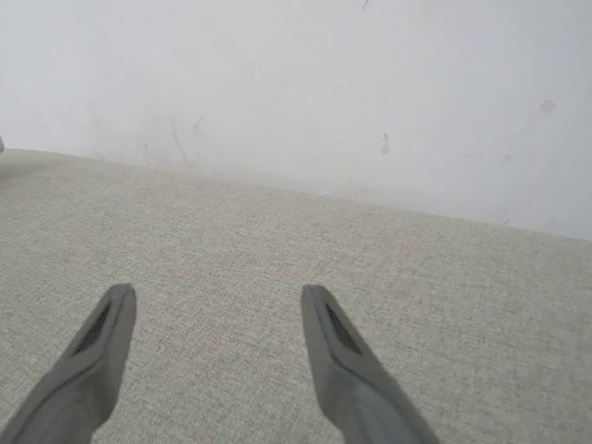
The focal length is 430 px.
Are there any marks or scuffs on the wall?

Yes, the wall has several small marks and scuffs.

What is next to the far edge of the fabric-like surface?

A pale wall is next to the far edge of the surface.

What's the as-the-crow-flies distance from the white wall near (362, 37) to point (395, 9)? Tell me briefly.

Straight line: 0.034 m.

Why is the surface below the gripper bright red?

It isn't red; it's greyish beige.

